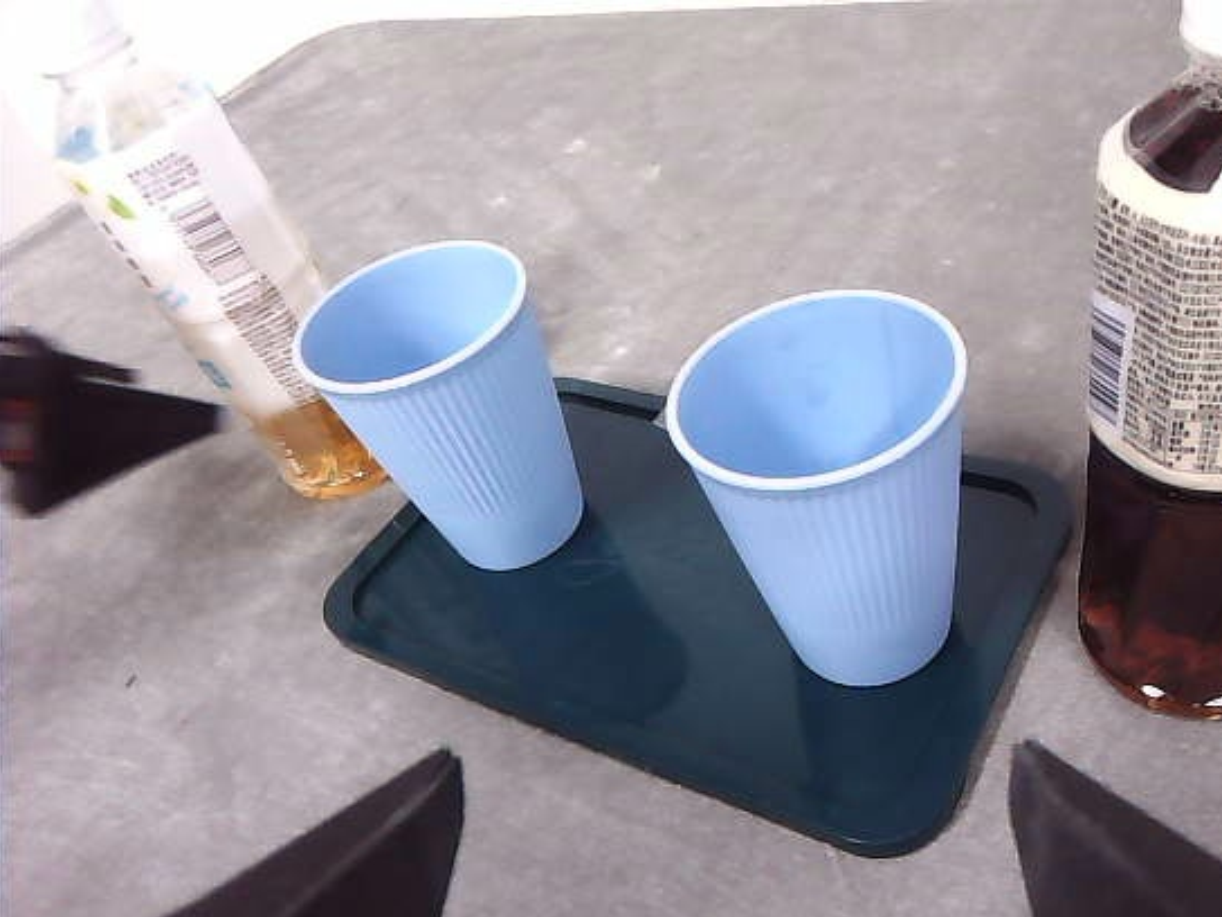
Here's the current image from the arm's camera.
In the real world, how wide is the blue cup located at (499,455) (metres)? ~0.071 meters
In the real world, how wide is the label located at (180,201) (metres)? ~0.056 meters
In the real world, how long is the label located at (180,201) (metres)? ~0.112 meters
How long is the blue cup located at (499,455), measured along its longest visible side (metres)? ~0.120 meters
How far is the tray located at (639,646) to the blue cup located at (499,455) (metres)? ~0.084 meters
